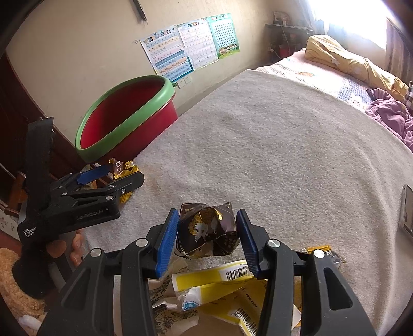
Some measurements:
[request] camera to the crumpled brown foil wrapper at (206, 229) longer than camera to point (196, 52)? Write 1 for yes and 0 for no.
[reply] 0
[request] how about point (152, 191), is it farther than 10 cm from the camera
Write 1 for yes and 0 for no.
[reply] 1
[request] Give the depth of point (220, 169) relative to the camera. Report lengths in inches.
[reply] 7.3 in
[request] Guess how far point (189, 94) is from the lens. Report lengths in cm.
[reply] 155.6 cm
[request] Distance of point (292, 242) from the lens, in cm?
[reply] 12.3 cm
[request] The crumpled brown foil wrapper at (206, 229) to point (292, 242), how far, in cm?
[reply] 8.8 cm
